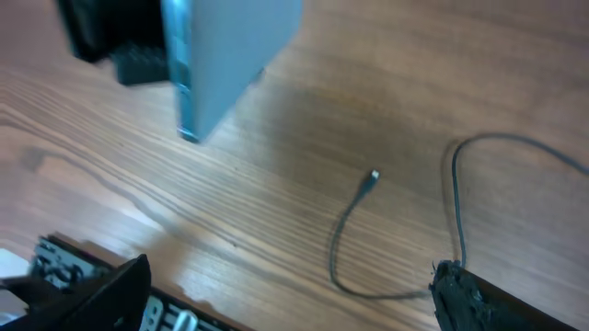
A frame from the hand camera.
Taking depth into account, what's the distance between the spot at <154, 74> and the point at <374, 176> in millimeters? 301 millimeters
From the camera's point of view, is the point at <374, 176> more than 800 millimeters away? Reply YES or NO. NO
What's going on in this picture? A thin black cable with a small connector lies curved across a brown wooden surface. A blurry pale, flat-sided object with dark parts juts in from the upper left. Dark gripper parts show along the bottom, with what looks like a circuit board at the lower left.
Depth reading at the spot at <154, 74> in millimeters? 171 millimeters
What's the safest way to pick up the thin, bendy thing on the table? Grip it gently just behind its connector and avoid bending it sharply.
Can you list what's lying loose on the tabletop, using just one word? Cable
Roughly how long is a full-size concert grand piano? A full-size concert grand piano is roughly 2.7 metres (about 9 feet) long.
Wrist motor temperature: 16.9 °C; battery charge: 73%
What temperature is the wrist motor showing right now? The wrist motor is showing 16.9 °C.
